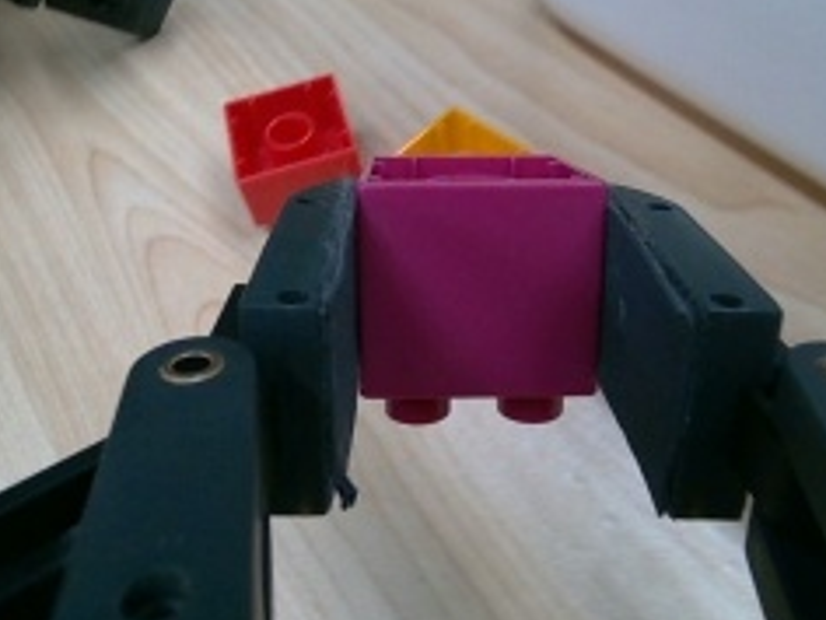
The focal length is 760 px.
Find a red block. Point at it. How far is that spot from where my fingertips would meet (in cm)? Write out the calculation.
Where the fingertips would meet: at (474, 265), depth ≈ 11.2 cm
Red block: at (295, 152), depth ≈ 19.8 cm
Ahead = object depth - fingertip depth = 19.8 - 11.2 = 8.6 cm
Right of the fingertips ≈ -4.0 cm
Down from the fingertips ≈ -2.4 cm
Total distance = sqrt(ahead^2 + right^2 + down^2) = sqrt(8.6^2 + (-4.0)^2 + (-2.4)^2) = 9.8 cm
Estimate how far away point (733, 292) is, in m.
0.075
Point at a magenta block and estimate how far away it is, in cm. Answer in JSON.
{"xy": [481, 225], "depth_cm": 9.3}
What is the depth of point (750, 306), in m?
0.073
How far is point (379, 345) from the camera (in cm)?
9.6
